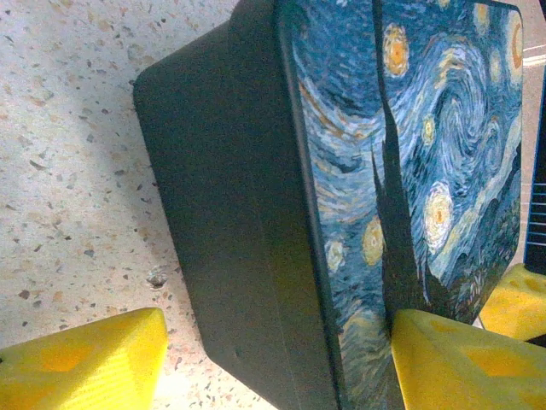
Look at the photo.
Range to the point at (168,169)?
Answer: 105 mm
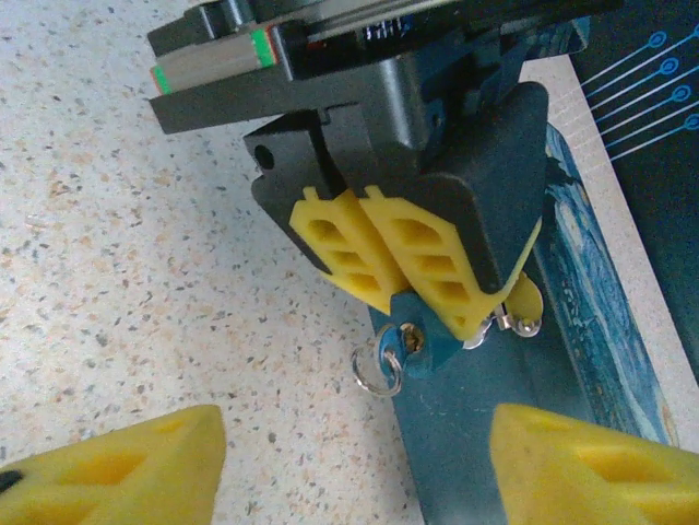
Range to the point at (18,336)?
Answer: 127 mm
